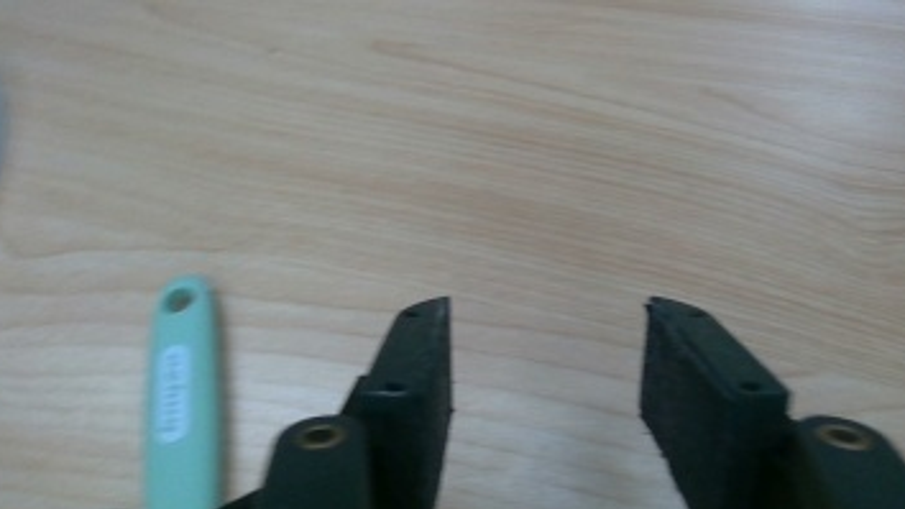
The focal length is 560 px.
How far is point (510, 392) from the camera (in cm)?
13.5
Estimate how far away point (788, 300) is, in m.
0.145
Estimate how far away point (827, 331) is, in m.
0.141
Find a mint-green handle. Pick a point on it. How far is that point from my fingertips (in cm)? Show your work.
Where the fingertips would meet: at (546, 349), depth ~ 11.2 cm
Mint-green handle: at (185, 479), depth ~ 12.2 cm
Ahead = object depth - fingertip depth = 12.2 - 11.2 = 1.0 cm
Right of the fingertips ~ -7.9 cm
Down from the fingertips ~ 3.0 cm
Straight-line distance = sqrt(ahead**2 + right**2 + down**2) = sqrt(1.0**2 + (-7.9)**2 + 3.0**2) = 8.5 cm
